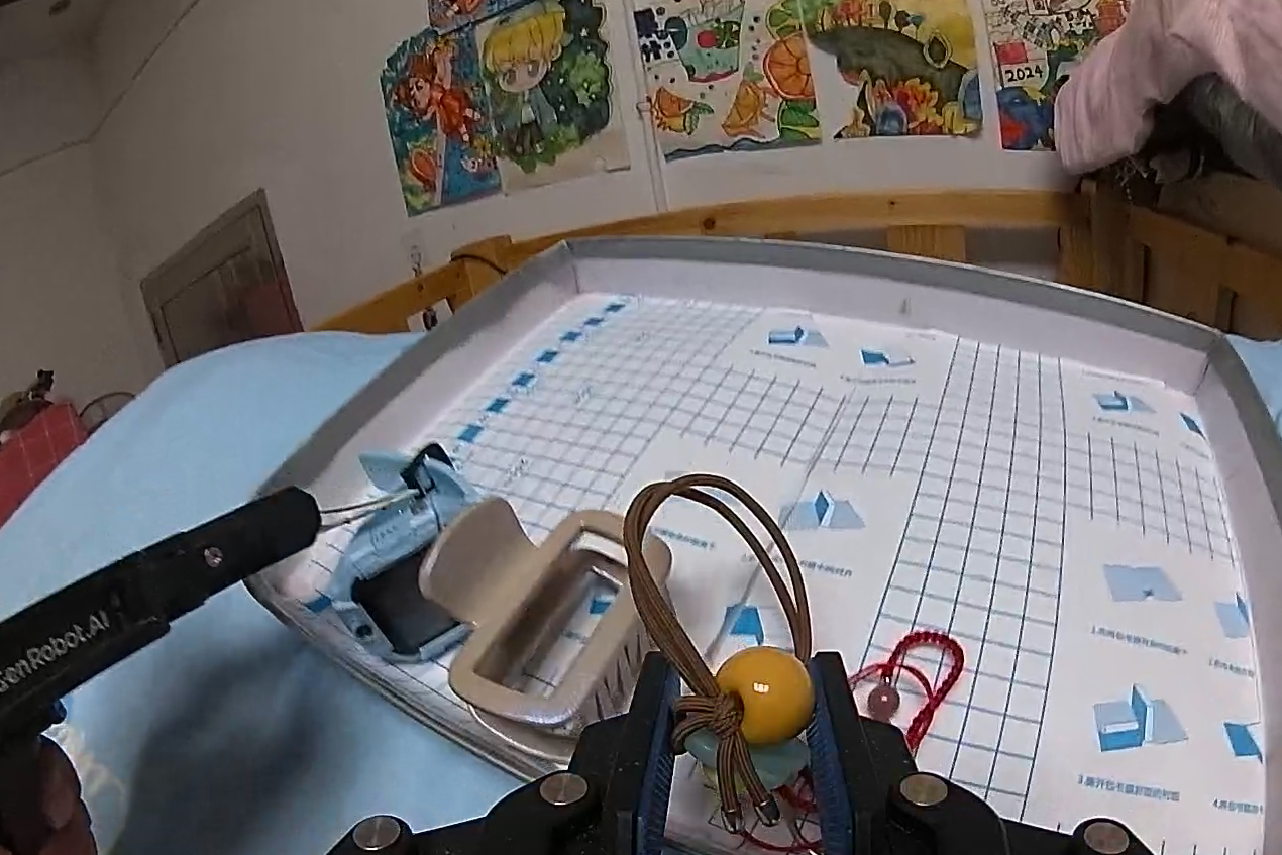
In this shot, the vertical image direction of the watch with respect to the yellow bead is up.
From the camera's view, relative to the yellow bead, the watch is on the left.
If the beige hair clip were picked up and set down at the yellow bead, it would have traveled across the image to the right.
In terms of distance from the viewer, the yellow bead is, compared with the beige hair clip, closer.
